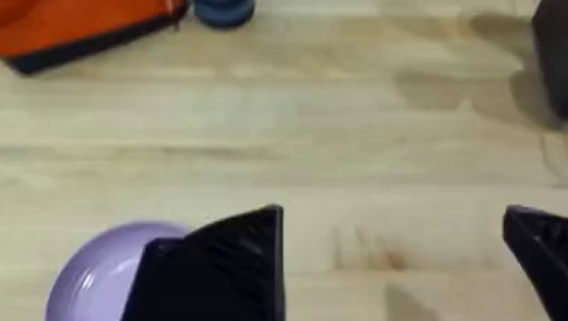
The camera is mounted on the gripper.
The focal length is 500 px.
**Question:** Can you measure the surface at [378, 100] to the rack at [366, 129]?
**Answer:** I can't see the rack here.

**Question:** Find a plate. Give the pixel, then the depth in mm.
**Answer:** [97, 305], 486 mm

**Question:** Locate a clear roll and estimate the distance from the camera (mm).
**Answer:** I can't answer that: there isn't a clear roll in the photo.

**Question:** How far does the camera sit from the surface at [519, 106]?
**Answer:** Approx. 579 mm.

